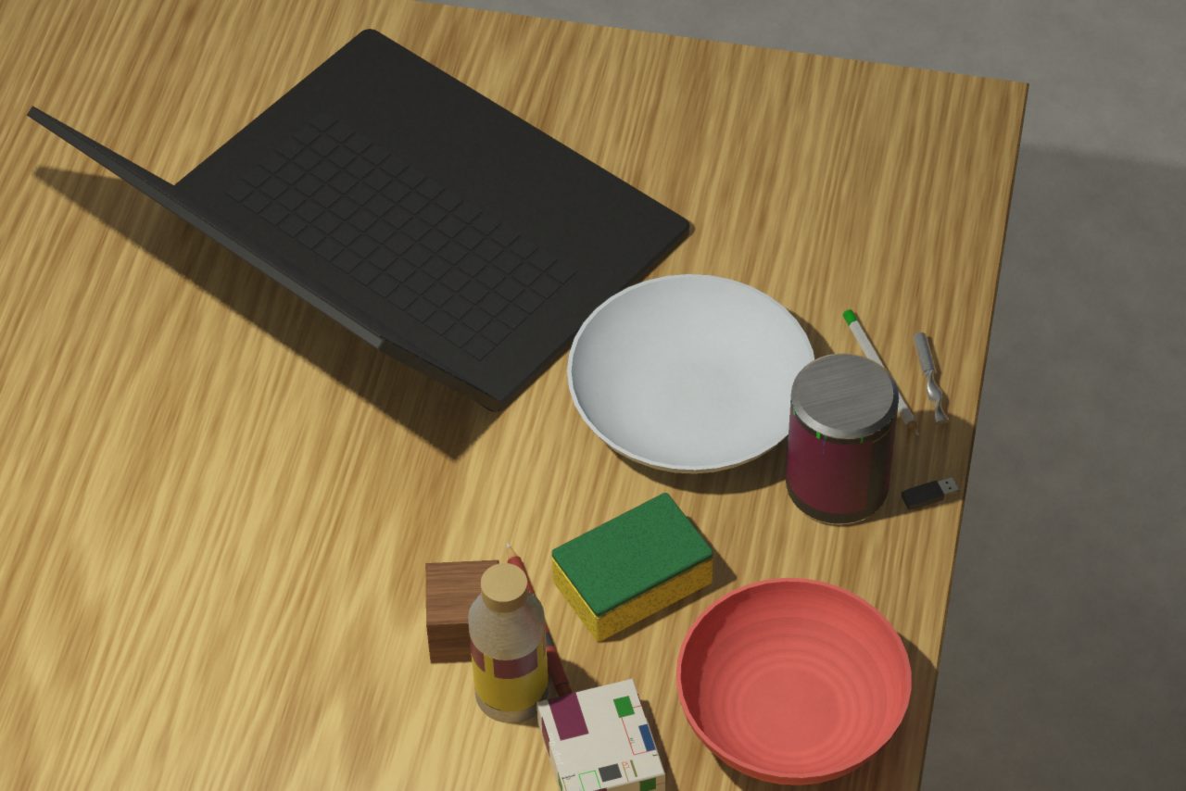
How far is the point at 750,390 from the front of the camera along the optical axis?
211.4 centimetres

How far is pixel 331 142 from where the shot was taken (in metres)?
2.26

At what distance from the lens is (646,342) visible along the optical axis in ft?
7.01

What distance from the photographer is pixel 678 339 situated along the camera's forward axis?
2139 mm

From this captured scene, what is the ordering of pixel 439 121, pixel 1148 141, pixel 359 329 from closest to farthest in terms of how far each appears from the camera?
pixel 359 329
pixel 439 121
pixel 1148 141

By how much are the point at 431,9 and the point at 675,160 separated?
0.26 meters

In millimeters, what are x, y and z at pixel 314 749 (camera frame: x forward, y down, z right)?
(1939, 238, -187)

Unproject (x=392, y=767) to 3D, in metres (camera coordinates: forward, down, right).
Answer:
(1.929, 0.249, -0.134)

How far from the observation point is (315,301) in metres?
1.93

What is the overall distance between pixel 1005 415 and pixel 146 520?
1270mm

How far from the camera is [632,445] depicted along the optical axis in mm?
2075

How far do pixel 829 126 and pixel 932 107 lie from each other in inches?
3.34

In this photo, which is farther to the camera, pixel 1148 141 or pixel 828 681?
pixel 1148 141

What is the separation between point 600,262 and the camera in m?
2.18

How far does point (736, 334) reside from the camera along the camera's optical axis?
213.4 centimetres

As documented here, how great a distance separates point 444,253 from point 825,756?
51.3 centimetres

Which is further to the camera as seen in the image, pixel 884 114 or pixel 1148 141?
pixel 1148 141
